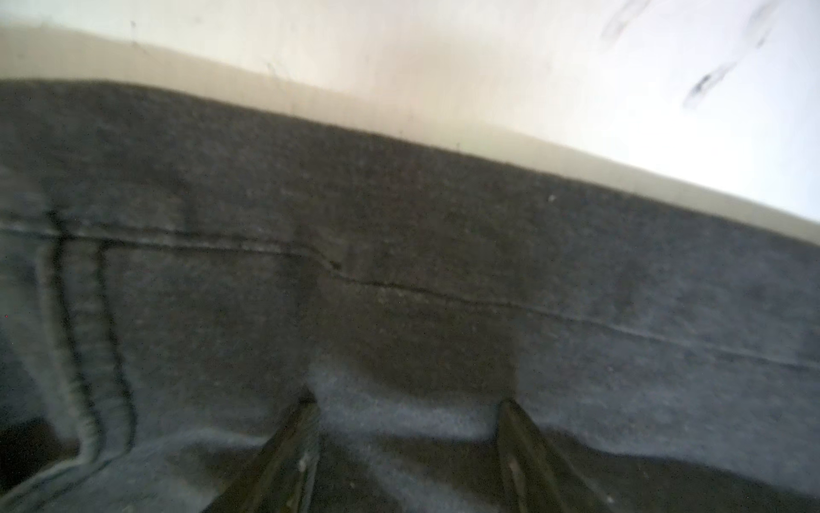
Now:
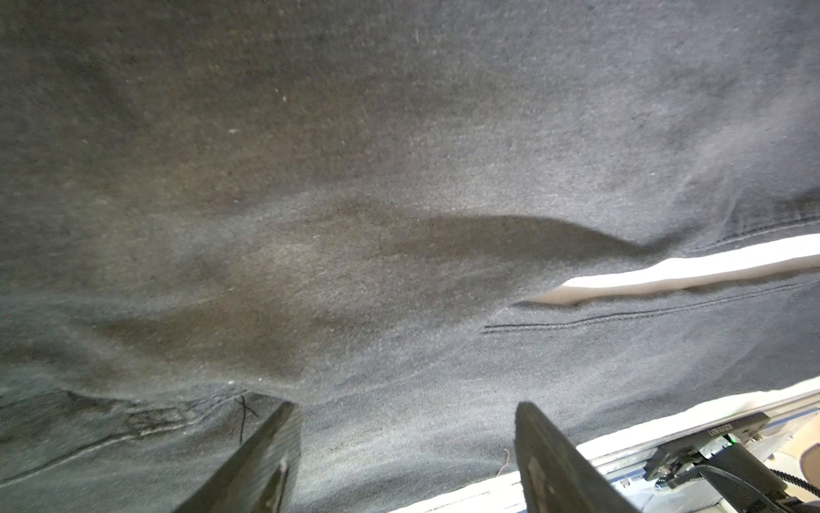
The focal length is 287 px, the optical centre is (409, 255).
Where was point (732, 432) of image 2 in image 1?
out of view
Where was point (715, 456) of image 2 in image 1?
out of view
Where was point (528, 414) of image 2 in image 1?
on the gripper
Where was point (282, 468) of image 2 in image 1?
on the gripper
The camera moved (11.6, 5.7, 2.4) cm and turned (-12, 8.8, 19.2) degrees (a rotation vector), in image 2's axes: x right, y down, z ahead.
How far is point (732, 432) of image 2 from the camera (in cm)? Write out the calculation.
Match in image 1: out of view, so can't triangulate
Depth: about 39.1 cm
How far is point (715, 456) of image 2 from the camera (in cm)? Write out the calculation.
Match in image 1: out of view, so can't triangulate
Depth: about 37.5 cm
